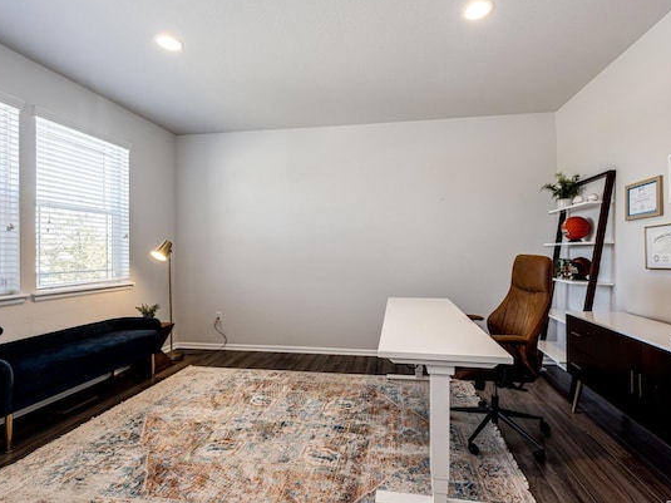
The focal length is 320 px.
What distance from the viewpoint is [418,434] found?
2120 millimetres

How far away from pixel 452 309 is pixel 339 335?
1743 millimetres

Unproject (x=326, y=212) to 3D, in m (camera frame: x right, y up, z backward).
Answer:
(-0.10, 0.47, -3.92)

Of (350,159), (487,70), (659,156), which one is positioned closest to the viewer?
(659,156)

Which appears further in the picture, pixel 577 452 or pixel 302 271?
pixel 302 271

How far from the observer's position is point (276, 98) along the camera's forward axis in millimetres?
3173

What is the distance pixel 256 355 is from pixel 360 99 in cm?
307

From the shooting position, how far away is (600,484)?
163 cm

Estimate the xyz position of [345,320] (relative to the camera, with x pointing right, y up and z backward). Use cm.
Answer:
(13, -83, -387)

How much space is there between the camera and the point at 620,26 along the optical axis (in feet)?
6.79

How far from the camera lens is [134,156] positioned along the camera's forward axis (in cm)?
364

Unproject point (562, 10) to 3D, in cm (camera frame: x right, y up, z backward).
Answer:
(140, 148, -193)

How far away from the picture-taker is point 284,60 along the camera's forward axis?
253cm

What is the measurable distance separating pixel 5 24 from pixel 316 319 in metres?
3.48

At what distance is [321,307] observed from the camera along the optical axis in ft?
12.9

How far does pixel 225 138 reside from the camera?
163 inches

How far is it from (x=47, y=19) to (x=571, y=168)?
4.37m

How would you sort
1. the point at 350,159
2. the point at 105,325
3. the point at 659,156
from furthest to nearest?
the point at 350,159
the point at 105,325
the point at 659,156

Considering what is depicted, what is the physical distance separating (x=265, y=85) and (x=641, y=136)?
298cm

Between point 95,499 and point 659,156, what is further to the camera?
point 659,156

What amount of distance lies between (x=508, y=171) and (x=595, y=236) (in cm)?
120

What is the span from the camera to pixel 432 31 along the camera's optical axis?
2143mm

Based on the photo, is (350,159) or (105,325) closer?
(105,325)
